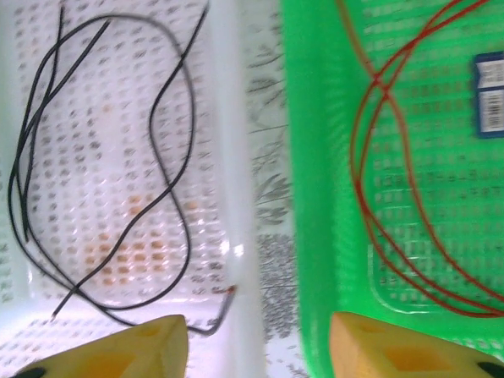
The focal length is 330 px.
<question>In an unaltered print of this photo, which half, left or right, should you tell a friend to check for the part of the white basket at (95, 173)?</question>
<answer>Left.</answer>
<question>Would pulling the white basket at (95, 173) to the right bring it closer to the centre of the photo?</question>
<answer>Yes.</answer>
